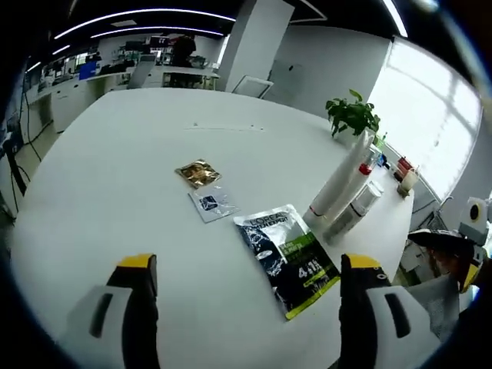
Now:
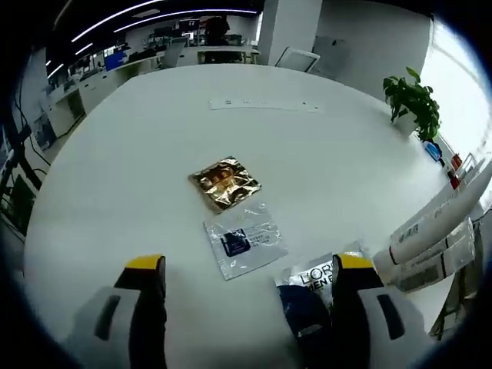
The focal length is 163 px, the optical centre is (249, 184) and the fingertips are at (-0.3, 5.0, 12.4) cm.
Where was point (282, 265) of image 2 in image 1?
[237, 216]
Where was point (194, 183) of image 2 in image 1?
[179, 173]
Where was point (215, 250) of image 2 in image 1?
[197, 206]
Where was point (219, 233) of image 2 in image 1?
[199, 198]
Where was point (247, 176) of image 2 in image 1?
[212, 170]
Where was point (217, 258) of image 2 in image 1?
[199, 211]
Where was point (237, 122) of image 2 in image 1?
[203, 139]
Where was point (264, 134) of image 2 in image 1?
[222, 147]
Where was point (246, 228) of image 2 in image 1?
[214, 196]
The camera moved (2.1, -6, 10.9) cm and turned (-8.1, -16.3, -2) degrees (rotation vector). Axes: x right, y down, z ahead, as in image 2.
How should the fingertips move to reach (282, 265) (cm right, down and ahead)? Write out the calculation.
Same point in image 1: (237, 216)
Lens distortion: too large to triangulate
Depth by eye ≈ 13.3 cm
Right of the camera ≈ 3.0 cm
Down from the camera ≈ 7.5 cm
From the fingertips = (right, down, depth) − fingertips = (3.0, 7.5, 13.3) − (-0.3, 5.0, 12.4) = (3.3, 2.5, 0.9) cm
Would closing now pinch that exact spot? no
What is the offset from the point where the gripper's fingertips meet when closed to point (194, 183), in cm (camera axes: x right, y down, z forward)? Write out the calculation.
Same point in image 1: (179, 173)
Lens distortion: too large to triangulate
Depth by eye ≈ 18.1 cm
Right of the camera ≈ -6.3 cm
Down from the camera ≈ -0.1 cm
From the fingertips = (right, down, depth) − fingertips = (-6.3, -0.1, 18.1) − (-0.3, 5.0, 12.4) = (-6.0, -5.1, 5.7) cm
Would closing now pinch that exact spot? no
